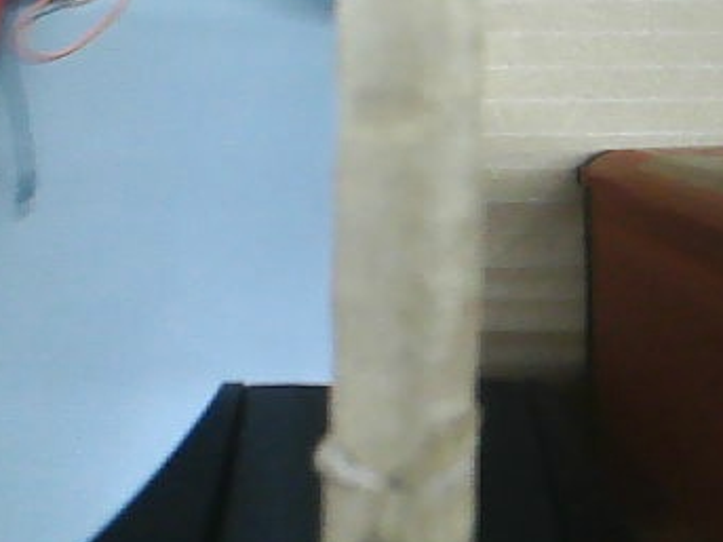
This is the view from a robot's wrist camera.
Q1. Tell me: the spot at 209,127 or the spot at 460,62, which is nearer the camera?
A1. The spot at 460,62.

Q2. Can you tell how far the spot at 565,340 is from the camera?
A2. 25.4 cm.

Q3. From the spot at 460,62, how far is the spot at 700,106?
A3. 19.8 cm.

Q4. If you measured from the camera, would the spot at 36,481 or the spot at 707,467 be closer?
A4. The spot at 707,467.

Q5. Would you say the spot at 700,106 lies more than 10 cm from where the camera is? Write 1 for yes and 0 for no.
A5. 1

